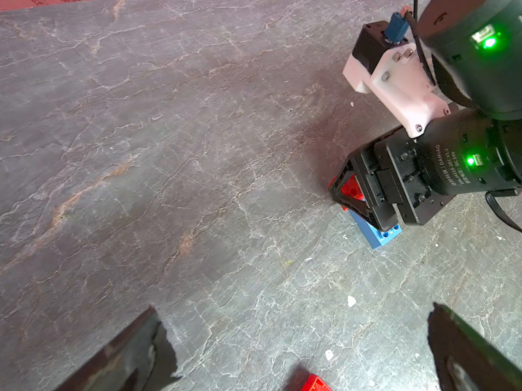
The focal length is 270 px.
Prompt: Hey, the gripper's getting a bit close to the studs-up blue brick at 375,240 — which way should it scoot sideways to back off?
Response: Left

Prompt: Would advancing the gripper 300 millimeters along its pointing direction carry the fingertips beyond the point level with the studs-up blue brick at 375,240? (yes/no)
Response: Yes

